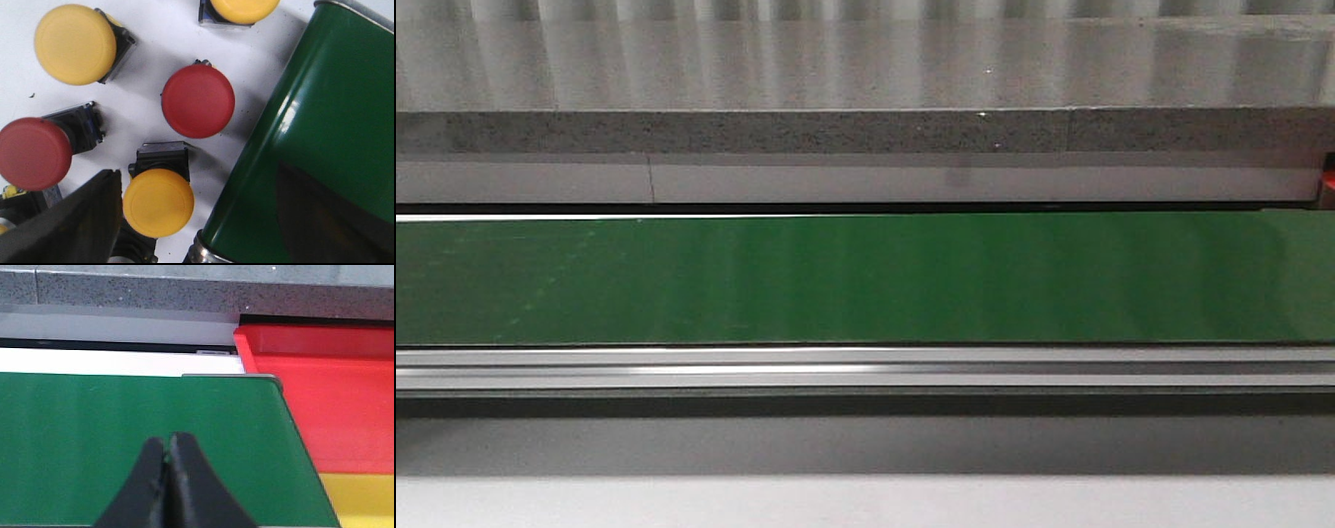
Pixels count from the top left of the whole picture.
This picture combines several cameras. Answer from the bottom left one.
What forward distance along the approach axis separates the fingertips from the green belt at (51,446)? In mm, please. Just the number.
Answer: 160
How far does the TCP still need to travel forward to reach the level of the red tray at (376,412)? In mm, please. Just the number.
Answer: 318
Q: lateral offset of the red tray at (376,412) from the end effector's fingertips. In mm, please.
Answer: 196 to the right
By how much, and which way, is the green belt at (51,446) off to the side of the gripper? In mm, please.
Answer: 74 to the left
